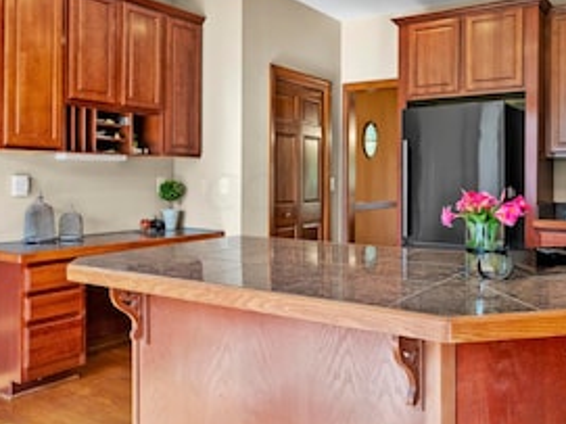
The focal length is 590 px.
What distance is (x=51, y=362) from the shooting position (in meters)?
3.59

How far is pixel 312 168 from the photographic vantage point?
17.7 ft

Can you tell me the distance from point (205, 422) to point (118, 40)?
2.80 m

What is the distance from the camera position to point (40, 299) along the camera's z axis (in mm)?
3499

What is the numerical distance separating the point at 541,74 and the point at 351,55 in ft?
6.67

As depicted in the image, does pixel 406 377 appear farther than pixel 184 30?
No

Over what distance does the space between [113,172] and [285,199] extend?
137cm

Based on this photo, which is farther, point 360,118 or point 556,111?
point 360,118

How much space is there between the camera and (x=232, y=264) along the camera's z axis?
208cm

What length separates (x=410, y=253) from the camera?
2.30m

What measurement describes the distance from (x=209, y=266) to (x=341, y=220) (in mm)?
3830

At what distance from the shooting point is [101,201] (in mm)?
4426

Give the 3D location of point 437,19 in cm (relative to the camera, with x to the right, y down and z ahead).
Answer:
(119, -147, 441)

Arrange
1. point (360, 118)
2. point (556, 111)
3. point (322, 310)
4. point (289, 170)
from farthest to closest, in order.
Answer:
1. point (360, 118)
2. point (289, 170)
3. point (556, 111)
4. point (322, 310)

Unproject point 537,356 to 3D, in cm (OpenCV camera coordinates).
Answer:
(70, 39, 157)

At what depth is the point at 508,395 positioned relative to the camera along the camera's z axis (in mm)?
1570

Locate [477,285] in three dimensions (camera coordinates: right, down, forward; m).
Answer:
(0.54, 0.20, 1.61)

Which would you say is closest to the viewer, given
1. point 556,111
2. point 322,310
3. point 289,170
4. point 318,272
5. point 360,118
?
point 322,310

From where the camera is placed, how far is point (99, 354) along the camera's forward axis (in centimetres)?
427

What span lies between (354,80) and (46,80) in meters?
2.92

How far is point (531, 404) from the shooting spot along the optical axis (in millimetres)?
1587

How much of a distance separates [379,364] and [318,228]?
384 centimetres
